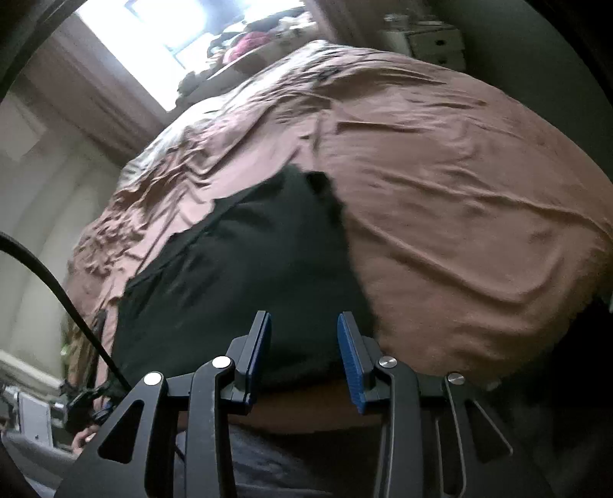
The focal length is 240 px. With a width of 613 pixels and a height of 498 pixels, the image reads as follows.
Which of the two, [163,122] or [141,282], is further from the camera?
[163,122]

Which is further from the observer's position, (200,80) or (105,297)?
(200,80)

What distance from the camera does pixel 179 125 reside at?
1.087 meters

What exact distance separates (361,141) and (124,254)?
90.5cm

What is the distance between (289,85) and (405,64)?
0.441 m

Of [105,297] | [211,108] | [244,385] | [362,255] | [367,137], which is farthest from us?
[211,108]

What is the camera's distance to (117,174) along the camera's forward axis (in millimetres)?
1499

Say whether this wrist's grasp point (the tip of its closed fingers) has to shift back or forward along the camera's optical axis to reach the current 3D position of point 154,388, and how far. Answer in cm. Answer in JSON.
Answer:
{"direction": "back", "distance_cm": 6.7}

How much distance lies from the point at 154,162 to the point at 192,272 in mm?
991

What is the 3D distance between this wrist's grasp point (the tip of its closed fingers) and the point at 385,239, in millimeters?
170

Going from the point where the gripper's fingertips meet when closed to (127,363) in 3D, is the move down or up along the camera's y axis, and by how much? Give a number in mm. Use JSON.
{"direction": "down", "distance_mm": 181}

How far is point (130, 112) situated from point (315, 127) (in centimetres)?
176.9

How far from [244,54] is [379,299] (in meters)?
1.953

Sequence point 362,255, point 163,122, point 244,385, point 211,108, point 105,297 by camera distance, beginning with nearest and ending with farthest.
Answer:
point 244,385
point 362,255
point 105,297
point 211,108
point 163,122

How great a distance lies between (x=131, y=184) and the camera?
102.7 cm

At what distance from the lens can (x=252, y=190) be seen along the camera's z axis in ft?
1.376

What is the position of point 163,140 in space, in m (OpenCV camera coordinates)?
(-0.826, -0.687, 1.123)

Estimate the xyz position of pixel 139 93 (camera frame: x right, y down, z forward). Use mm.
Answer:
(-1267, -1259, 1215)

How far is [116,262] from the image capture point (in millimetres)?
775

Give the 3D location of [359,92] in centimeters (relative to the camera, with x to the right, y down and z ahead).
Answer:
(12.4, -38.6, 46.7)

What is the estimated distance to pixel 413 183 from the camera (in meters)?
0.282

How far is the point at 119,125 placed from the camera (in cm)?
124.8

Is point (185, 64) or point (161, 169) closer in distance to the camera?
point (161, 169)

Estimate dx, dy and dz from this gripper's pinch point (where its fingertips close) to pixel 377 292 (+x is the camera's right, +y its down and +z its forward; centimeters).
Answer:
(7.0, -0.3, 10.8)

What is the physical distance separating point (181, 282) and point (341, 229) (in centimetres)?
29.4

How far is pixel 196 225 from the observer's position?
18.84 inches

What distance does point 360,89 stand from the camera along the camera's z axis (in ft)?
1.544
